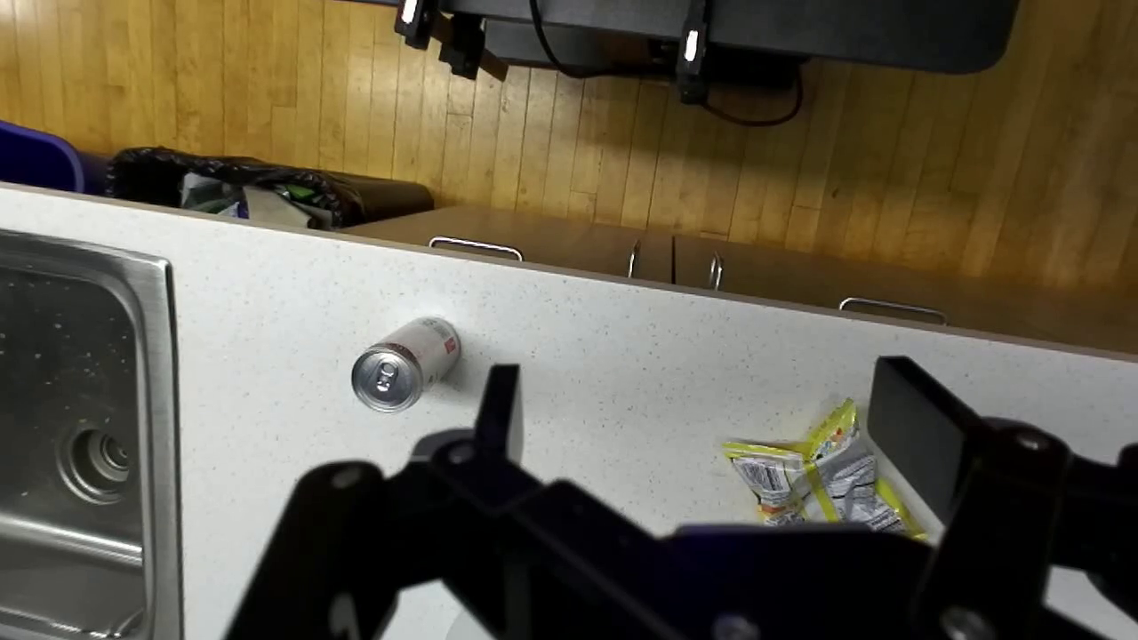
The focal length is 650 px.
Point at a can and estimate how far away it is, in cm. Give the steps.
Position in the image: (401, 367)
Endpoints: (388, 336), (424, 391)
Apparent size = √((424 − 388)² + (391 − 336)²) = 66 px
Actual size ≈ 5.1 cm
Distance = focal length × actual size / apparent size = 650 × 5.1 / 66 = 50.2 cm
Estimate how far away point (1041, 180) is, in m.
1.276
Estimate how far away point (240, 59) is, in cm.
145.5
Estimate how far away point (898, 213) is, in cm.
132.6
